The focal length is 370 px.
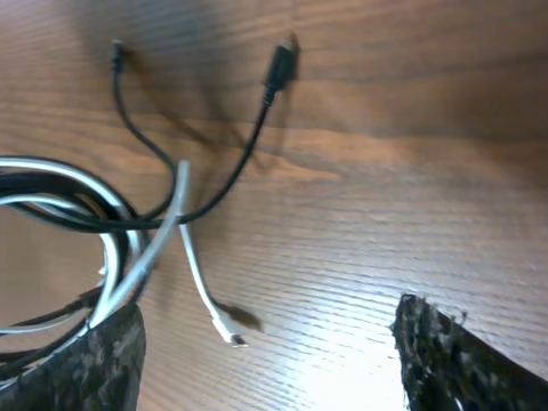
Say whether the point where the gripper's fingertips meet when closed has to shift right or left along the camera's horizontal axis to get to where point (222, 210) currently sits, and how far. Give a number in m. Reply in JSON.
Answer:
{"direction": "left", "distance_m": 0.028}

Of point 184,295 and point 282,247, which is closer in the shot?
point 282,247

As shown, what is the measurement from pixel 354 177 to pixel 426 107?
0.043 metres

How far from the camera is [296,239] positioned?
0.197 metres

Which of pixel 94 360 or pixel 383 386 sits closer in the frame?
pixel 94 360

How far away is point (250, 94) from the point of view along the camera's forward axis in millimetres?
209

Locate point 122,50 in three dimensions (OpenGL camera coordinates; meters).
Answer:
(-0.112, 0.114, -0.267)

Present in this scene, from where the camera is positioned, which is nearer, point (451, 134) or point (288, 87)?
point (451, 134)

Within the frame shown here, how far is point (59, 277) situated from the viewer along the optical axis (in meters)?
0.318

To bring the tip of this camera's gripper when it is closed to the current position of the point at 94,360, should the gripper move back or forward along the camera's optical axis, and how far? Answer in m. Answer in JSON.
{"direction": "back", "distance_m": 0.027}

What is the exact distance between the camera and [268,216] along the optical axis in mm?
205

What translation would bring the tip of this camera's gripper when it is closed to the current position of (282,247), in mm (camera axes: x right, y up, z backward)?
(8, 12, -106)

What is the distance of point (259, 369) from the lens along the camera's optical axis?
0.211 meters

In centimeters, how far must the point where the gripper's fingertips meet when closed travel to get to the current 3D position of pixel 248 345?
12.9

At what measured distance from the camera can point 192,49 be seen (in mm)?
231

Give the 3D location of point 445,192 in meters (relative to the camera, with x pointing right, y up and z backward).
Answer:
(0.073, 0.006, -0.159)

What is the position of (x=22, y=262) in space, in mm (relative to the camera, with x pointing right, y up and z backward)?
(-249, -56, -354)

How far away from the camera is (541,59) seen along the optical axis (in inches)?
5.57

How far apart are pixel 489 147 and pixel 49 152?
33.4 cm

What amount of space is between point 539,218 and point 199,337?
0.627 ft

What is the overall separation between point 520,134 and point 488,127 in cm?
1.1

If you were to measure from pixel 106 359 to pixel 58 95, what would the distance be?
31.2 cm

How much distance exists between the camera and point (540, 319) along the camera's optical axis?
144mm

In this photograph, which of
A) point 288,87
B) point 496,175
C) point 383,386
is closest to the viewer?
point 496,175

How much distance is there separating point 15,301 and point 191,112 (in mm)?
293

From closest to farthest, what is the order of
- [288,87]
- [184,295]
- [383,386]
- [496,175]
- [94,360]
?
[94,360] → [496,175] → [383,386] → [288,87] → [184,295]

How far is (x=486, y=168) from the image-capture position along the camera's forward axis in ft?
0.496
